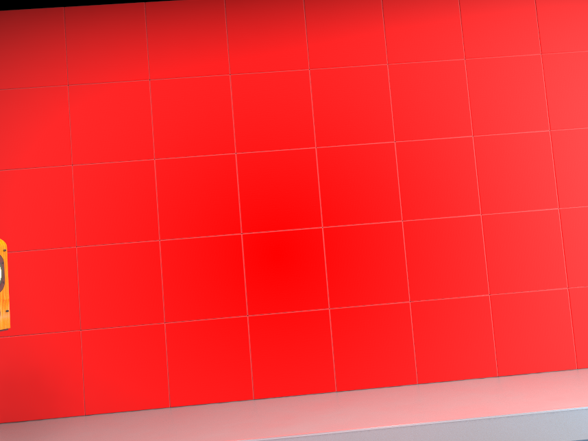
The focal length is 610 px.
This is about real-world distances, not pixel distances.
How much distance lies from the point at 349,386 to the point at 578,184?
192cm

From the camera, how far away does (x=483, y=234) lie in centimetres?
378

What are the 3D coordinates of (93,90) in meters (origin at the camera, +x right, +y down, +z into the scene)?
(-1.24, -0.81, 3.76)

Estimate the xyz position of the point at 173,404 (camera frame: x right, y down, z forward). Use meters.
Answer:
(-0.72, 1.10, 3.67)

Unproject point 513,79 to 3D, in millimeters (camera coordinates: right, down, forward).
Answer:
(1406, -903, 3840)

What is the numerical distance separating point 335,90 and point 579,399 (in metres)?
2.21

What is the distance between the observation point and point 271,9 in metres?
3.82

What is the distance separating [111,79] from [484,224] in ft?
8.17

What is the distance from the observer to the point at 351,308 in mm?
3732

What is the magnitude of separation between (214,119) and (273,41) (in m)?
0.62

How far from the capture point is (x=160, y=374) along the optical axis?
3.68m

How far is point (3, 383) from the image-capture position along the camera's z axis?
3.65 m

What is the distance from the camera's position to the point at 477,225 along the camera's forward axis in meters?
3.78

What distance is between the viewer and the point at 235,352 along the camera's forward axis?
370cm

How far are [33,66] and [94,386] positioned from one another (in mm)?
1983

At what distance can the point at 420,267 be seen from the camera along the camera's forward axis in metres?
3.76

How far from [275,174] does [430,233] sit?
1031mm

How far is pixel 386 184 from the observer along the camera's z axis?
3781mm
